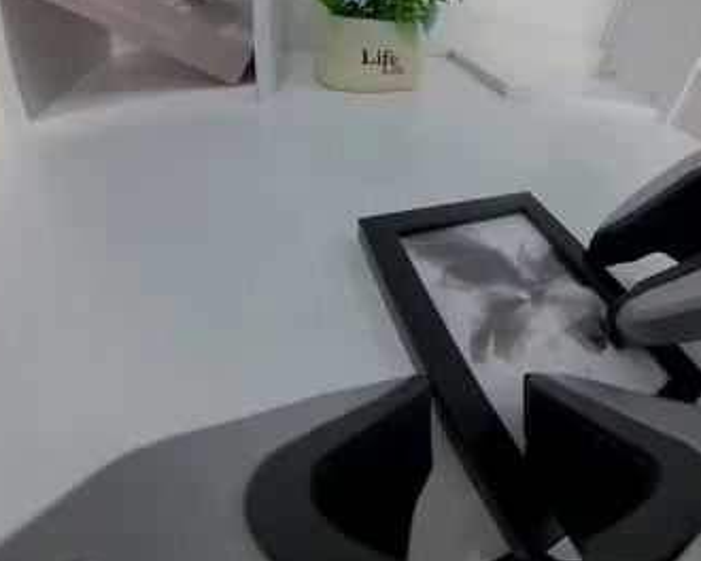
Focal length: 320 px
Comparing point (636, 5) with point (268, 196), the object at greater depth is point (636, 5).
Between point (636, 5) and point (268, 196), the distance is 83.0cm.
When point (309, 317) and point (241, 256) are compared by distance to the camera, the closer is point (309, 317).
In this photo, of point (691, 292) and point (608, 9), the one closer to the camera is point (691, 292).
